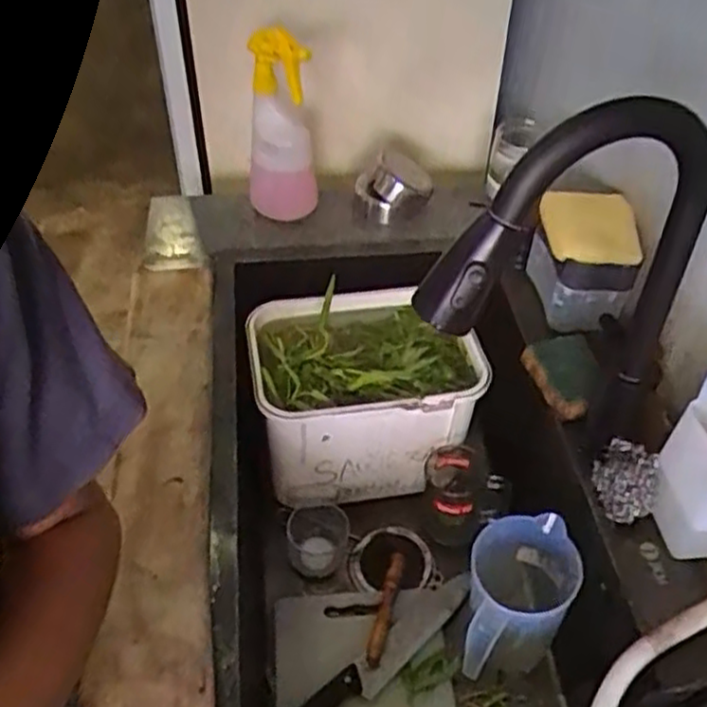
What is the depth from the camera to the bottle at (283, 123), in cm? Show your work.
Edges: (281, 26), (284, 221)
Real size across the line of sight ~ 26.1 cm
Apparent size = sqrt((284 - 281)**2 + (221 - 26)**2) = 195 px
Focal length ~ 750 px
Distance = focal length * real size / apparent size = 750 * 26.1 / 195 = 100.4 cm
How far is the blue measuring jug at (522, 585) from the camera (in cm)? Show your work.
Edges: (531, 515), (518, 672)
Real size across the line of sight ~ 16.8 cm
Apparent size = sqrt((531 - 518)**2 + (672 - 515)**2) = 158 px
Distance = focal length * real size / apparent size = 750 * 16.8 / 158 = 79.7 cm
